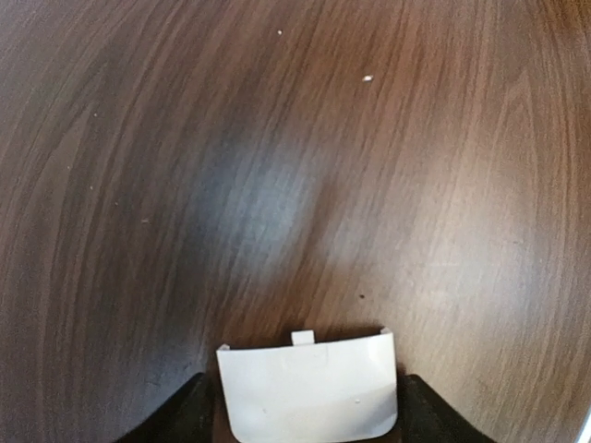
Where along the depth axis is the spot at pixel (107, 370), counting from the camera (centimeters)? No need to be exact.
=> 10
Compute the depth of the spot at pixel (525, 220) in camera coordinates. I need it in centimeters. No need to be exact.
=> 10
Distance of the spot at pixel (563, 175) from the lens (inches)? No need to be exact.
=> 4
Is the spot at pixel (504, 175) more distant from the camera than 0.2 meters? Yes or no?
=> No.
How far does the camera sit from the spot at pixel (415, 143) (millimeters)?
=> 106
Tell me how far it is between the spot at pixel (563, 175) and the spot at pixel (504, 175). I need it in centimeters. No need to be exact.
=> 4
